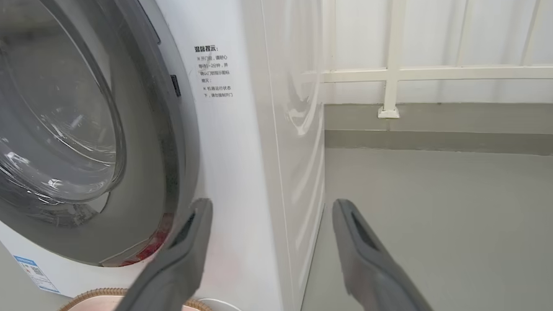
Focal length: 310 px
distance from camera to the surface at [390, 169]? Approx. 94.8 centimeters.
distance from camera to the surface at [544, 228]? Approx. 68.0 centimeters.
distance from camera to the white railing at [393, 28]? Approx. 94.9 centimeters.
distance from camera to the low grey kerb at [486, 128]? Approx. 98.4 centimeters.
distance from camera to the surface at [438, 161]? Approx. 95.3 centimeters.
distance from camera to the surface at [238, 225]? Approx. 36.8 centimeters.
